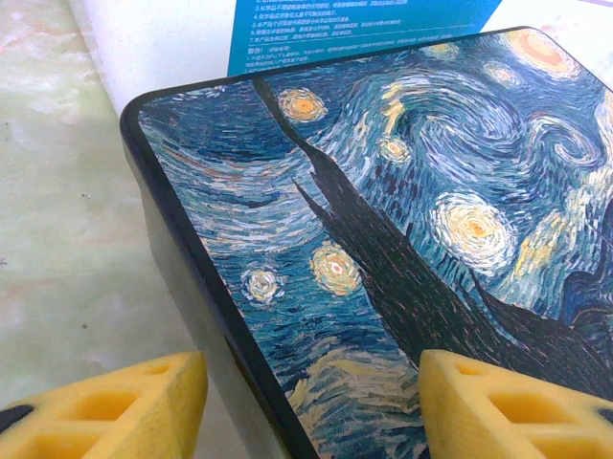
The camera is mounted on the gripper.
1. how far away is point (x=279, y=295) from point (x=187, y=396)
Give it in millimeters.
Approximately 30 mm.
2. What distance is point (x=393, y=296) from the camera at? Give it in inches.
Its depth is about 4.0 in.
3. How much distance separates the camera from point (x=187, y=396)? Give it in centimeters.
It's 8.2 cm away.
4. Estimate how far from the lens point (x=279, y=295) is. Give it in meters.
The camera is 0.094 m from point (x=279, y=295).
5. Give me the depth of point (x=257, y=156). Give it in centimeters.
Looks like 11.4 cm.
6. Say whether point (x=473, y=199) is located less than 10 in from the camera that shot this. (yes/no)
yes
